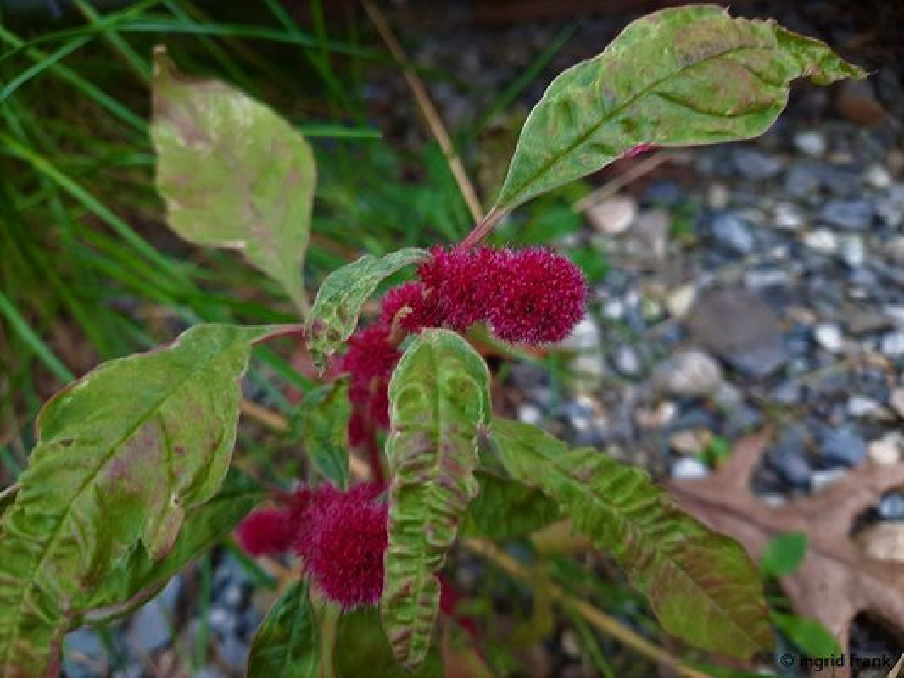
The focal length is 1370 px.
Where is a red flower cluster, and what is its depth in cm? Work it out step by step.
Position in the image: (492, 294)
Edges: (387, 294), (585, 294)
Size in pixels = 585 − 387 = 198 px
Actual size ≈ 5.4 cm
Distance from the camera = focal length × actual size ÷ size in pixels = 1370 × 5.4 ÷ 198 = 37.4 cm
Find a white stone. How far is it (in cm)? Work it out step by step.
Position in the image: (689, 373)
Edges: (653, 375), (721, 372)
Size in pixels = √((721 − 653)² + (375 − 372)²) = 68 px
Actual size ≈ 2.9 cm
Distance from the camera = focal length × actual size ÷ size in pixels = 1370 × 2.9 ÷ 68 = 58.4 cm
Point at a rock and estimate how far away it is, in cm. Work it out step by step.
Position in the image: (738, 331)
Edges: (699, 299), (781, 365)
Size in pixels = √((781 − 699)² + (365 − 299)²) = 105 px
Actual size ≈ 4.4 cm
Distance from the camera = focal length × actual size ÷ size in pixels = 1370 × 4.4 ÷ 105 = 57.4 cm
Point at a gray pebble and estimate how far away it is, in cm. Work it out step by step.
Position in the image: (847, 214)
Edges: (820, 214), (872, 214)
Size in pixels = 872 − 820 = 52 px
Actual size ≈ 2.2 cm
Distance from the camera = focal length × actual size ÷ size in pixels = 1370 × 2.2 ÷ 52 = 58.0 cm
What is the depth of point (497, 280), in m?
0.375
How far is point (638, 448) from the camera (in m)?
0.565
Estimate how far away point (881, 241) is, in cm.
57.2
